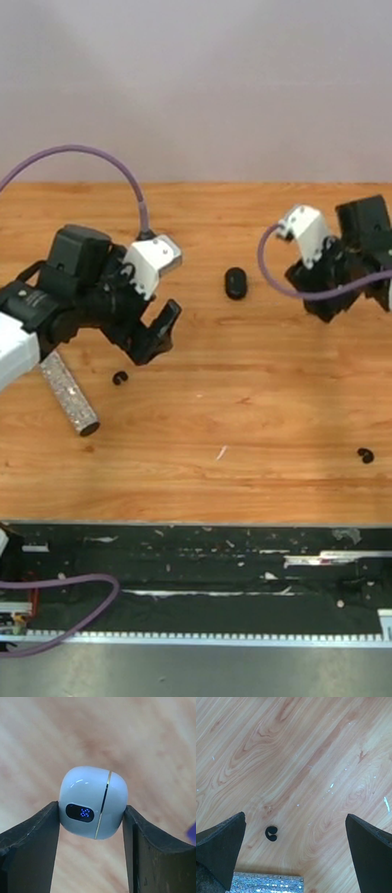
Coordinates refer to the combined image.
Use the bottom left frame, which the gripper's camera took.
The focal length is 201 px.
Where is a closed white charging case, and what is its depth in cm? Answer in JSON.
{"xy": [92, 802], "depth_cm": 12.6}
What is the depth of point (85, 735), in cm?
25.6
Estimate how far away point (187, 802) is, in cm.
30.4
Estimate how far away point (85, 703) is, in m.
0.248
